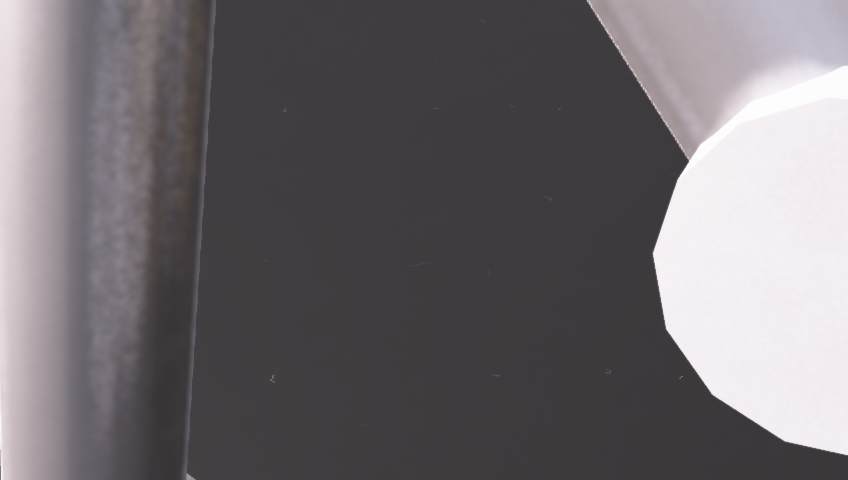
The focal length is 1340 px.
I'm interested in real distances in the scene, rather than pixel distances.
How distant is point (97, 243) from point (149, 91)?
0.04 m

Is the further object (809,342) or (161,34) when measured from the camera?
(161,34)

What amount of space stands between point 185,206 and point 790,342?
5.31 inches

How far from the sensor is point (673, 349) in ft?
2.25

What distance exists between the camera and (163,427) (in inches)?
12.10

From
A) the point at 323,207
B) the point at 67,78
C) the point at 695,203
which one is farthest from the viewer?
the point at 323,207

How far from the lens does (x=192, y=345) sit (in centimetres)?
31.1

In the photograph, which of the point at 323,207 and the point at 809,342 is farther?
the point at 323,207

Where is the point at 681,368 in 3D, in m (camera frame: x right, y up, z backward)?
(0.129, -0.064, -0.669)

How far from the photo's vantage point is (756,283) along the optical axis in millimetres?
197

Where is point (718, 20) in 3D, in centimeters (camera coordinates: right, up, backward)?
(4.3, 3.2, -19.3)

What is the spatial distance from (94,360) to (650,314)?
0.47m

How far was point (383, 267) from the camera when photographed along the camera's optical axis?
30.18 inches

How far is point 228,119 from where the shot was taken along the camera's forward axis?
970 mm

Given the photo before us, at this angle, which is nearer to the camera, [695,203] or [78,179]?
[695,203]

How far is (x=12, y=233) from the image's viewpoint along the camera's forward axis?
10.87 inches

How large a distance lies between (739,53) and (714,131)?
14 millimetres

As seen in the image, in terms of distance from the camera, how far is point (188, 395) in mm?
318

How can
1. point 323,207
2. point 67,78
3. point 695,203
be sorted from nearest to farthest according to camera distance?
point 695,203
point 67,78
point 323,207

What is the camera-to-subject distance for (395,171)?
0.89 meters

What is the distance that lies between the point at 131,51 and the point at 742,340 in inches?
4.93

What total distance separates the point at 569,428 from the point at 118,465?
13.81 inches

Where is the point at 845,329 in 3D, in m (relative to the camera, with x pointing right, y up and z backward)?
(0.061, -0.013, -0.195)
